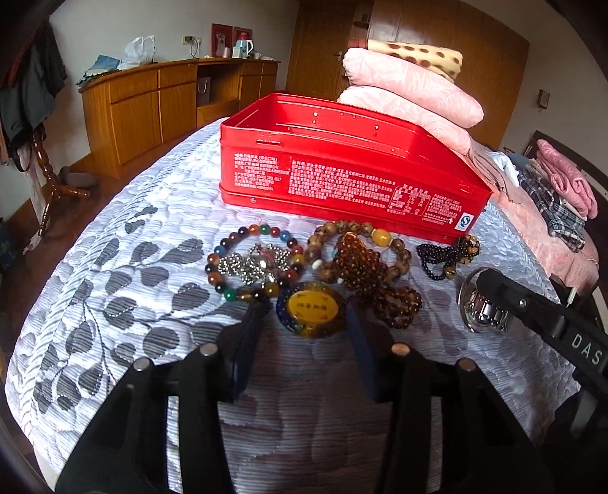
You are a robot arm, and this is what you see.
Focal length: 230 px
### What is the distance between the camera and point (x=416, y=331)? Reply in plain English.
12.8 cm from the camera.

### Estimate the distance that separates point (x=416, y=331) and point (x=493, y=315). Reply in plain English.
Around 5.4 cm.

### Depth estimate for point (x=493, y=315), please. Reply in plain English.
10.8 cm.

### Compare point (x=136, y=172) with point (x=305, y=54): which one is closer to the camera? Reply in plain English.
It looks like point (x=136, y=172) is nearer.

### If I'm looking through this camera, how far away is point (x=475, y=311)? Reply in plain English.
Point (x=475, y=311) sits about 12.3 cm away.

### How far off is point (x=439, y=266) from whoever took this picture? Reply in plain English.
I'd say 17.5 cm.

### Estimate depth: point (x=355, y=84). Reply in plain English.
It's roughly 85.8 cm from the lens.

